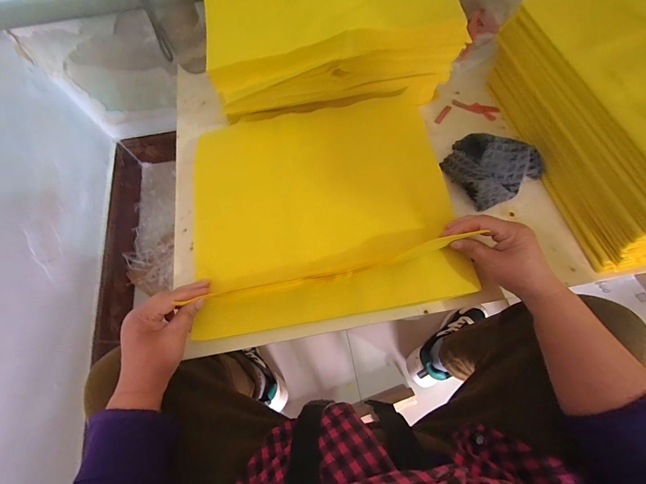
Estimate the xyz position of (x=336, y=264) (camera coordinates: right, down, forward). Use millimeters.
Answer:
(19, 29, 361)

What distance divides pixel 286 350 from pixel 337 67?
0.66 m

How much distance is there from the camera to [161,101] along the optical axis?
0.80 meters

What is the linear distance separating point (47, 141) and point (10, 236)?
26.1 centimetres

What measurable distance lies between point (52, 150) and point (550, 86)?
39.33 inches

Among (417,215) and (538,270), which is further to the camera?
(417,215)

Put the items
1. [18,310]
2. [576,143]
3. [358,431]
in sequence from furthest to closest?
[18,310] > [576,143] > [358,431]

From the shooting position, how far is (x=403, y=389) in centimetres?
69.7

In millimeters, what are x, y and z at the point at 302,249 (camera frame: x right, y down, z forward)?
(-26, 10, 367)

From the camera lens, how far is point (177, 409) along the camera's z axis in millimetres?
324

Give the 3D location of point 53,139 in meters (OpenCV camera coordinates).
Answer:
(-0.652, -0.248, 0.670)

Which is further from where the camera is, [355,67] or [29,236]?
[29,236]

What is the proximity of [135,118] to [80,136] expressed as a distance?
15.4 cm

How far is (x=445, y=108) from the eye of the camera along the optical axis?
1.628 ft

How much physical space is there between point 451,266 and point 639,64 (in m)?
0.29

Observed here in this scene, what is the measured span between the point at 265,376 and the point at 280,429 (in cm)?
33.5

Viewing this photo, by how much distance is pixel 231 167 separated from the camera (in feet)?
1.34

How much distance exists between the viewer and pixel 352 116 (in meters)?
0.43

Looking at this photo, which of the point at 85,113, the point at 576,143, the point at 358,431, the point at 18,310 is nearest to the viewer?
the point at 358,431

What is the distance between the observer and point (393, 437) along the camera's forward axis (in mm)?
325

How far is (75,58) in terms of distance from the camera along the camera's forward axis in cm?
66.6

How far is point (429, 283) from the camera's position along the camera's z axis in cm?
34.8

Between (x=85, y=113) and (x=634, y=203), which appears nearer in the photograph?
(x=634, y=203)
